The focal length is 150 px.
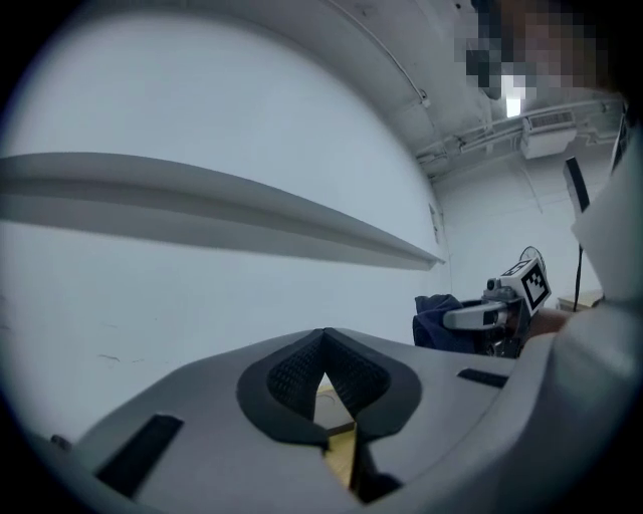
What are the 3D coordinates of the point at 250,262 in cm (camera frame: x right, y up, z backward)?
(-22.9, -2.1, -46.4)

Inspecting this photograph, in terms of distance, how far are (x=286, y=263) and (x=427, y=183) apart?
2914 millimetres

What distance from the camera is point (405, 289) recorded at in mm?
1219

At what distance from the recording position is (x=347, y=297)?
0.73 meters

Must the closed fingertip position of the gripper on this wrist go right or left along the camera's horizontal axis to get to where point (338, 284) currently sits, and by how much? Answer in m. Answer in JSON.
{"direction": "right", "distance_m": 0.071}

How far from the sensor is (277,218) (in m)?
0.55

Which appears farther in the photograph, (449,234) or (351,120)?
(449,234)

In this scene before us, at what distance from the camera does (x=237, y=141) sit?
0.32 m

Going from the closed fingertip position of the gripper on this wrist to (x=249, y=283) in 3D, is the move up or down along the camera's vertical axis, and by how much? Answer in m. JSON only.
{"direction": "down", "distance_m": 0.035}

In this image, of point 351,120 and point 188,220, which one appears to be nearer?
point 188,220

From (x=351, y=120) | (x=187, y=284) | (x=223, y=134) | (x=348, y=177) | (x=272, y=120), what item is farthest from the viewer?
(x=351, y=120)

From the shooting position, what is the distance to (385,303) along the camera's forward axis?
3.160 feet

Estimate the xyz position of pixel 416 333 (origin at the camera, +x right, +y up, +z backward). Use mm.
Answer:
(156, -128, -209)

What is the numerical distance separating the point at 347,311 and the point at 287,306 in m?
0.33

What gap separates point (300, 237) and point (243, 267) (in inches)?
9.88

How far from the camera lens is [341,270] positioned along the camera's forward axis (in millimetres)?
727

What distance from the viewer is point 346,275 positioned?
2.445 ft

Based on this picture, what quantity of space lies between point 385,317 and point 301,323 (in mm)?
664

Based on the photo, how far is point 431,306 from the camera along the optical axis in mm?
210

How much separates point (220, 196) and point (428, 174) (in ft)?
11.48

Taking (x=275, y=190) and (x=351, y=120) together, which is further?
(x=351, y=120)

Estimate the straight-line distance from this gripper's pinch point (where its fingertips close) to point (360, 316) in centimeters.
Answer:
75.2

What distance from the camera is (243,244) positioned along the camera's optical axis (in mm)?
457

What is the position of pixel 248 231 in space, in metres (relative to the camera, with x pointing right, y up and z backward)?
(-0.240, 0.082, -0.471)

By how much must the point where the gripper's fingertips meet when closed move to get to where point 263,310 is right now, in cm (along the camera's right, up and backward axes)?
(-19.9, -12.9, -35.9)

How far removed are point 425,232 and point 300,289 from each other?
4.765 feet

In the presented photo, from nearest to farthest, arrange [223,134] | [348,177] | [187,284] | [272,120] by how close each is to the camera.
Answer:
[223,134]
[187,284]
[272,120]
[348,177]
